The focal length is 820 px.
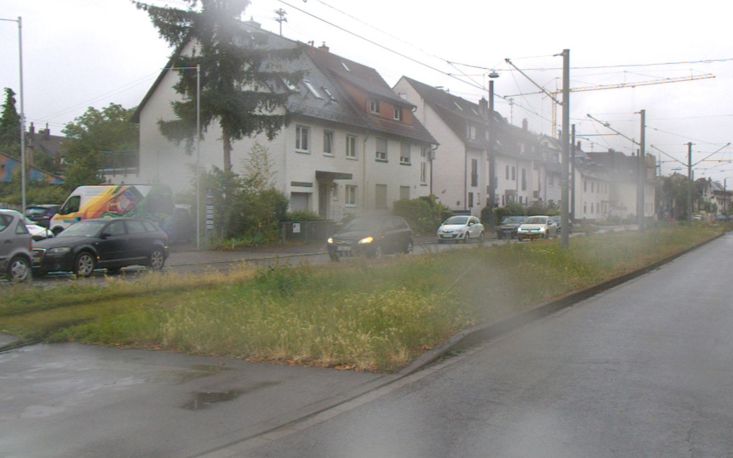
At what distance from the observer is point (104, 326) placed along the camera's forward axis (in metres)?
9.40

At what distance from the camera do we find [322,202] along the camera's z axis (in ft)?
153

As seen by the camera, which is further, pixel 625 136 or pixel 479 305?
pixel 625 136

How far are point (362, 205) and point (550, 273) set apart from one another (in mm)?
35841

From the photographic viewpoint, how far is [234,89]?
35331mm

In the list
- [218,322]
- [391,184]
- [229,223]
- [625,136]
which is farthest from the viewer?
[391,184]

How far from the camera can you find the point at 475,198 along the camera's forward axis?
70241 mm

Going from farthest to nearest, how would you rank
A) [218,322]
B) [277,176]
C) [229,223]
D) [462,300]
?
[277,176]
[229,223]
[462,300]
[218,322]

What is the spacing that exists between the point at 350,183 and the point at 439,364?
135 ft

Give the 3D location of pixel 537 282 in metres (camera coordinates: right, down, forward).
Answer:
(2.71, 0.81, 12.94)

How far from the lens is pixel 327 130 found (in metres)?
46.6

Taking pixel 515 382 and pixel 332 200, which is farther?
pixel 332 200

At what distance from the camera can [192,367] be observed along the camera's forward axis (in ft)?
28.7

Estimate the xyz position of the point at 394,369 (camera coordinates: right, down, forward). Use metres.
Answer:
(0.26, 1.24, 7.56)

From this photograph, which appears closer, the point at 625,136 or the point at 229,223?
the point at 229,223

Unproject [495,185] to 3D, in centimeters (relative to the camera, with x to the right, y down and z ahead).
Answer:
(1206, -384, 7587)

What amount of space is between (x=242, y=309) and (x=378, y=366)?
7.14 ft

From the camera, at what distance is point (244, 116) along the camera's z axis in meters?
34.8

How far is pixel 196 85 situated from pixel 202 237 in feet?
22.8

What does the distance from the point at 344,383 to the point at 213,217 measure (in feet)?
88.3

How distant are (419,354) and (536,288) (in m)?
5.77

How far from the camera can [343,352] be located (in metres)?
8.09

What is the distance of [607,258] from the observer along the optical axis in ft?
70.9
